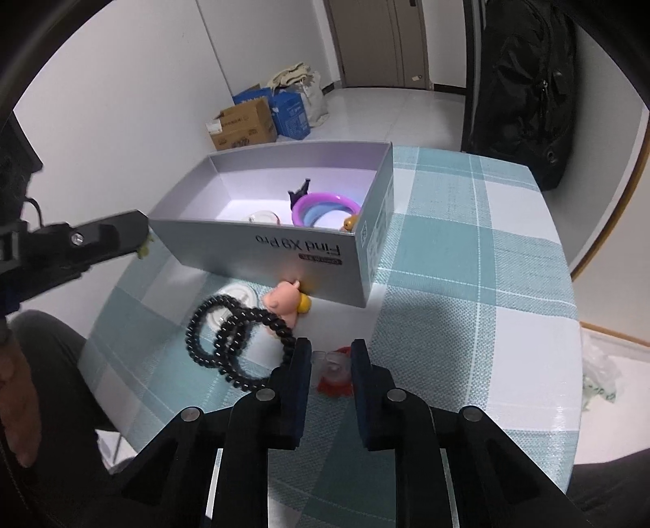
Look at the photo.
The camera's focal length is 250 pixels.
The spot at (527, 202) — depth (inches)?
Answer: 7.0
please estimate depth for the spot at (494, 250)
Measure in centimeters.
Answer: 15.8
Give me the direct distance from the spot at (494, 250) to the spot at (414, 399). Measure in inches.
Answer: 5.5
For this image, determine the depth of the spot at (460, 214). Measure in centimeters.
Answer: 18.5
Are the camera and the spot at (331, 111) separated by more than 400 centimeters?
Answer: no
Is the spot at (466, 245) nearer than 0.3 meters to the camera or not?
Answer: yes
